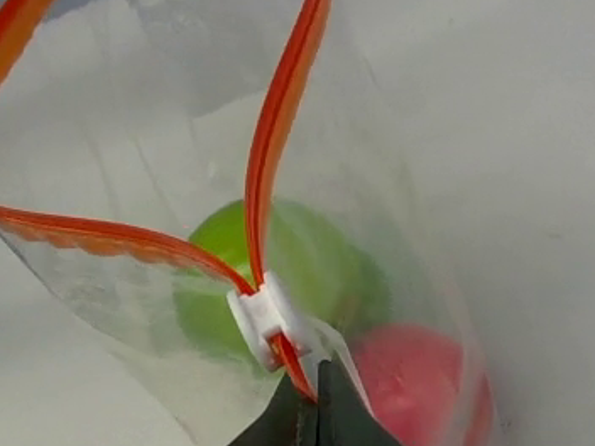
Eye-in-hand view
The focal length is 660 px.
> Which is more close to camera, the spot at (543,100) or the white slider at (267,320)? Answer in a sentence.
The white slider at (267,320) is the nearer one.
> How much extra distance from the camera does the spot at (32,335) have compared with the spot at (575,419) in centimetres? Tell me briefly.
13.5 centimetres behind.
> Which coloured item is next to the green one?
The red one
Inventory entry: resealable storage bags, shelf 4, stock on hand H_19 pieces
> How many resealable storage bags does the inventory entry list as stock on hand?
H_19 pieces
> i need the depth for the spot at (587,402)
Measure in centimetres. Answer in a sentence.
The depth is 33.2 centimetres.
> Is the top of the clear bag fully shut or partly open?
The top of the bag is partly open.
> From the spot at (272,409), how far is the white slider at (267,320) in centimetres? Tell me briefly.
Close to 6.0 centimetres.
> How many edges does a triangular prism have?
Nine
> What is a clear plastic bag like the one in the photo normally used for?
Storing or carrying things
